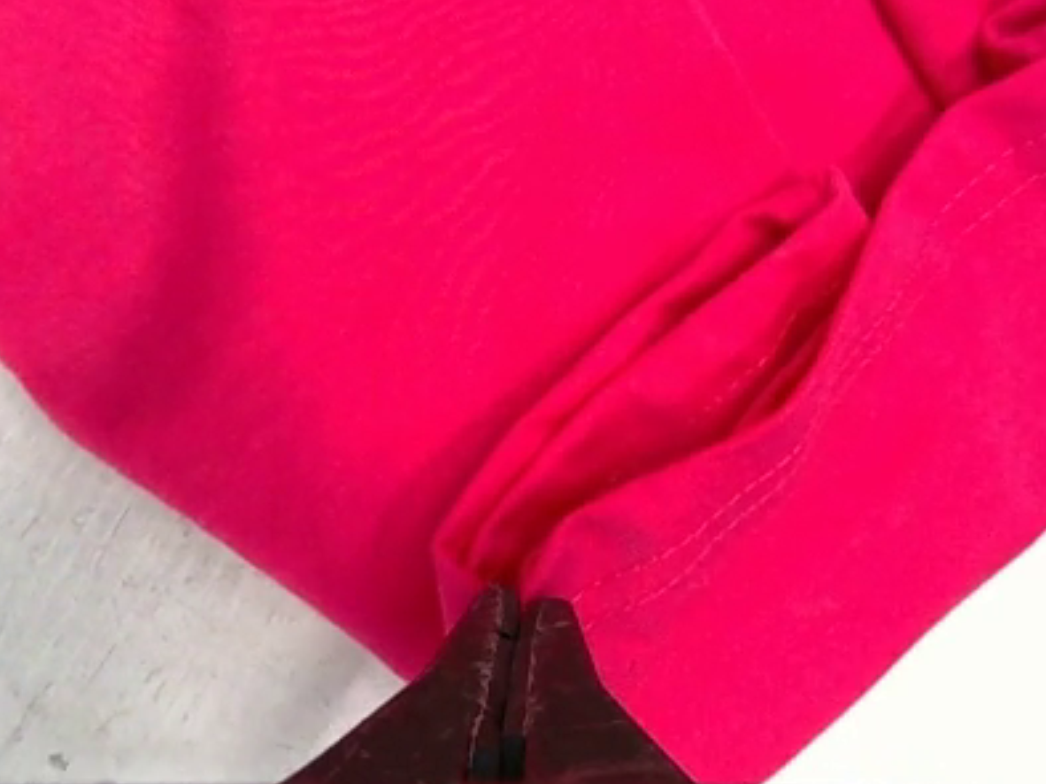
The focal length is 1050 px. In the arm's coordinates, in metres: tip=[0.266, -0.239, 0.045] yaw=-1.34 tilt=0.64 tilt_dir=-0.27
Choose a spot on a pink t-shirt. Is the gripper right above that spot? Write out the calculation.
Pink t-shirt: pixel (402, 205)
Spot straight below the gripper: (490, 571)
Error right in the image ~ -0.010 m
Error up in the image ~ 0.057 m
Image right, in the arm's axes = (cos(yaw), sin(yaw)) = (cos(-1.34), sin(-1.34)) = (0.229, -0.973)
Image up, in the arm's axes = (-sin(yaw), cos(yaw)) = (0.973, 0.229)
Move = error right * image right + error up * image up = -0.010 * (0.229, -0.973) + 0.057 * (0.973, 0.229) = (0.053, 0.023) m
Target = tip + move = (0.266, -0.239) + (0.053, 0.023) = (0.319, -0.216) m
Length of the move = sqrt(0.053**2 + 0.023**2) = 0.058 m
Lined up (within 0.02 m)? 0.058 >= 0.02, so no
